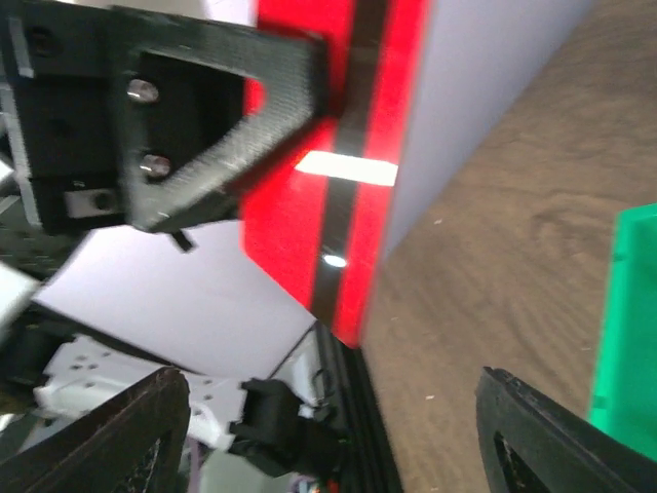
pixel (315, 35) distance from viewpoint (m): 0.08
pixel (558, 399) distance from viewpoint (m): 0.31
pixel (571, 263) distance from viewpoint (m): 0.36
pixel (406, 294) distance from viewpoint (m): 0.56
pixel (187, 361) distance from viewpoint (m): 0.78
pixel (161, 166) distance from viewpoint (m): 0.12
